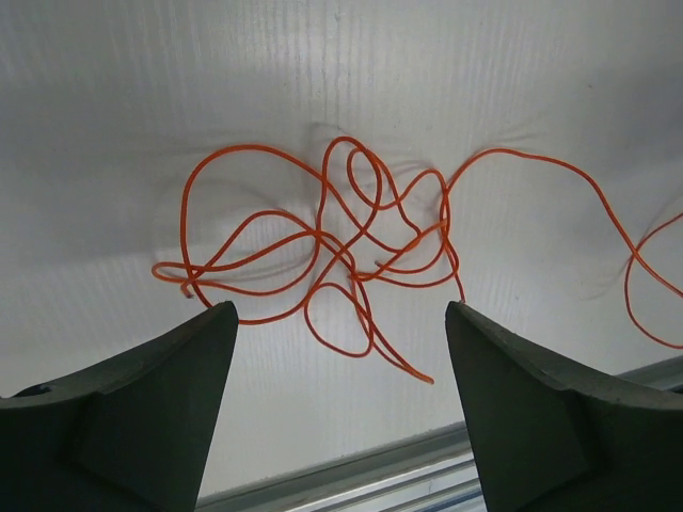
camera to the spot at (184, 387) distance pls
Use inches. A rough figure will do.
Seen from the camera, the spot at (184, 387) lies at a depth of 4 inches.
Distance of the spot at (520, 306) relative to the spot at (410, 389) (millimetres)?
The distance separating the spot at (410, 389) and the spot at (520, 306) is roughly 87 millimetres.
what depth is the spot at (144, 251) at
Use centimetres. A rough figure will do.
The spot at (144, 251) sits 17 centimetres from the camera.
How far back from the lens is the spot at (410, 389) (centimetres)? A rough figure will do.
From the viewpoint of this photo, the spot at (410, 389) is 27 centimetres away.
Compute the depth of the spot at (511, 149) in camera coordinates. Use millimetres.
Relative to the camera, the spot at (511, 149) sits at a depth of 204 millimetres.
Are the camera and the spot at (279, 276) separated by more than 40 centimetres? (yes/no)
no
